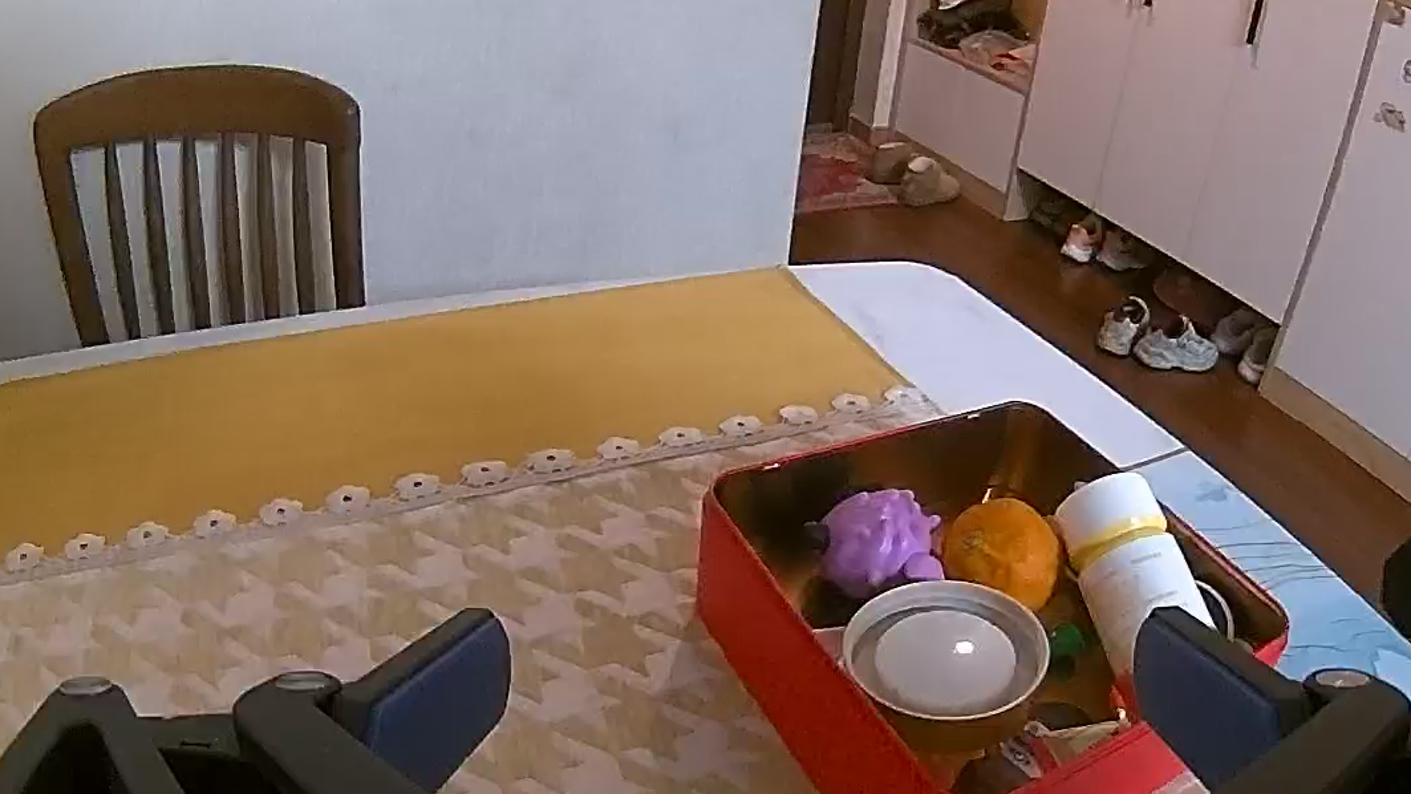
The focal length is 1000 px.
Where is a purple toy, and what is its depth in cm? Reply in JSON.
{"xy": [880, 539], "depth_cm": 39.8}
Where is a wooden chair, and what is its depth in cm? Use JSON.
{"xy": [197, 198], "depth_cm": 101.3}
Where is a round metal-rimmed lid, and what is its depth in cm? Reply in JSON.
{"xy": [948, 648], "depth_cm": 35.9}
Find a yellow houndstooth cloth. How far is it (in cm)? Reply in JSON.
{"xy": [169, 665], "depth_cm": 33.1}
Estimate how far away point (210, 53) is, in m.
0.972
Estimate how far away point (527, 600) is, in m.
0.405
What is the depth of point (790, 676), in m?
0.346
